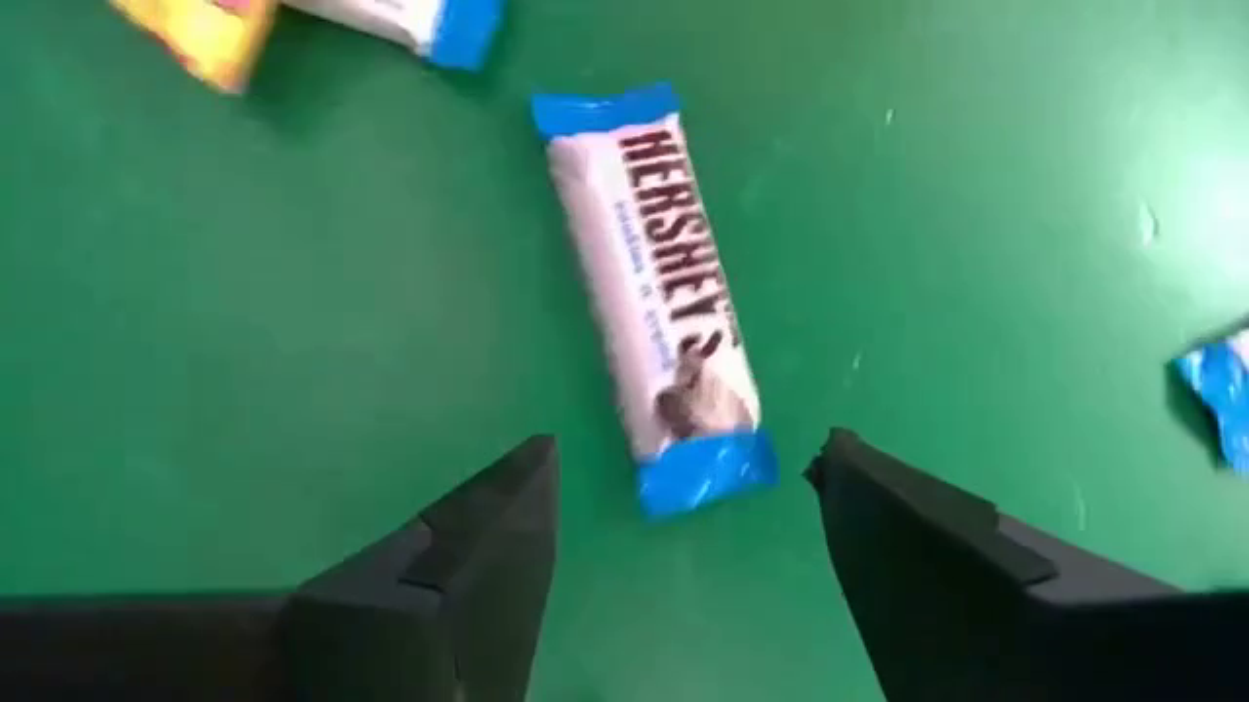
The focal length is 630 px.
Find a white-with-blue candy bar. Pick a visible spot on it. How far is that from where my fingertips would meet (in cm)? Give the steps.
Where the fingertips would meet: pixel (697, 458), depth: about 10.9 cm
White-with-blue candy bar: pixel (621, 172), depth: about 13.1 cm
Forward = object depth - fingertip depth = 13.1 - 10.9 = 2.2 cm
Right of the fingertips: about -1.4 cm
Down from the fingertips: about -5.6 cm
Straight-line distance = sqrt(forward^2 + right^2 + down^2) = sqrt(2.2^2 + (-1.4)^2 + (-5.6)^2) = 6.2 cm
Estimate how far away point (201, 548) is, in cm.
12.7
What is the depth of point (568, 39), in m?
0.144
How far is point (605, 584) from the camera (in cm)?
13.7
